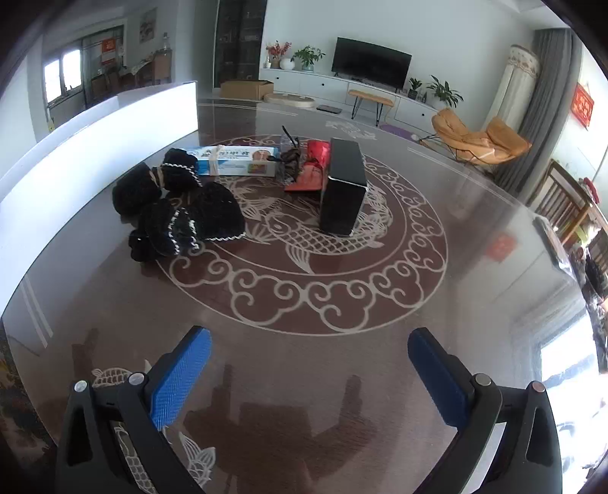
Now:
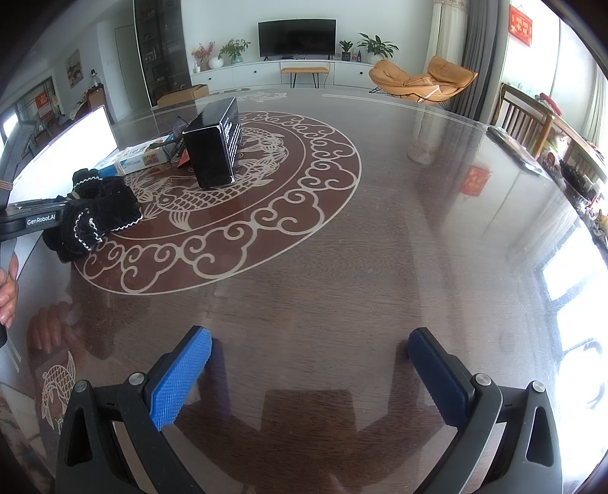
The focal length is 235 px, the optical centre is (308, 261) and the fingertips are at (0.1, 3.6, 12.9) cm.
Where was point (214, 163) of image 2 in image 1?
[344, 215]
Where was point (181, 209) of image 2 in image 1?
[299, 245]
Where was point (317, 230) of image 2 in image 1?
[419, 306]
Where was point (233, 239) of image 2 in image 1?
[356, 297]
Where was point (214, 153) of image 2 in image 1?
[350, 207]
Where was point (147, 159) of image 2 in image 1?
[253, 168]
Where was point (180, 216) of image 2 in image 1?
[299, 254]
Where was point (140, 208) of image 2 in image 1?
[246, 224]
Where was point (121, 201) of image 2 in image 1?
[234, 214]
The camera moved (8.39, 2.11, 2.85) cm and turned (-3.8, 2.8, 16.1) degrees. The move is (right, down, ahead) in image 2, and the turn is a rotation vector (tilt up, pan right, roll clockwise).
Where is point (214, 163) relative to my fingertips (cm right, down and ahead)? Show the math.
Match in image 1: (344, 215)
Lens distortion: too large to triangulate
Estimated depth ≈ 16.8 cm
Right of the camera ≈ -7.7 cm
Down from the camera ≈ -8.0 cm
Offset = (right, down, depth) - fingertips = (-7.7, -8.0, 16.8) - (0.1, 3.6, 12.9) = (-7.8, -11.6, 3.9) cm
Between the fingers? no
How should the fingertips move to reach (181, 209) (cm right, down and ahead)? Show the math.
Match in image 1: (299, 245)
Lens distortion: too large to triangulate
Estimated depth ≈ 17.4 cm
Right of the camera ≈ -10.7 cm
Down from the camera ≈ -4.4 cm
Offset = (right, down, depth) - fingertips = (-10.7, -4.4, 17.4) - (0.1, 3.6, 12.9) = (-10.8, -8.0, 4.5) cm
Between the fingers? no
